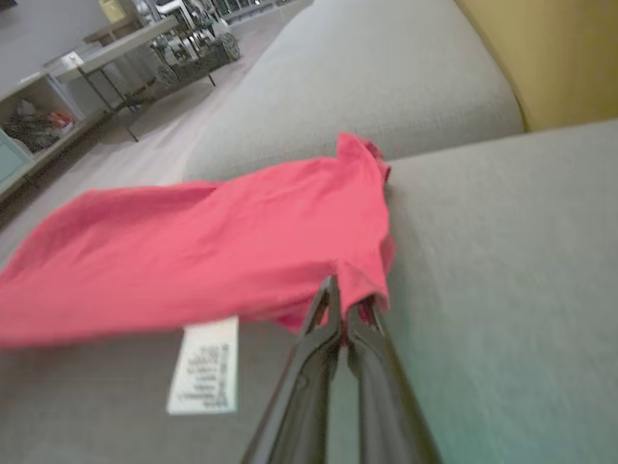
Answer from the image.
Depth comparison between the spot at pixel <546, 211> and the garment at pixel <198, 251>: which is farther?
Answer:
Of the spot at pixel <546, 211> and the garment at pixel <198, 251>, the one sitting further away is the garment at pixel <198, 251>.
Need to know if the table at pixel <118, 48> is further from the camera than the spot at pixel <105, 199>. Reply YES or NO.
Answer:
YES
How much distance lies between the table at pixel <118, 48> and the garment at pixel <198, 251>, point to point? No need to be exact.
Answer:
The segment joining the table at pixel <118, 48> and the garment at pixel <198, 251> has a length of 222 cm.
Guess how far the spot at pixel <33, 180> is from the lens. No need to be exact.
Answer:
The distance from the camera to the spot at pixel <33, 180> is 237 cm.
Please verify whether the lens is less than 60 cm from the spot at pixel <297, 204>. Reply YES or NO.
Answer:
YES
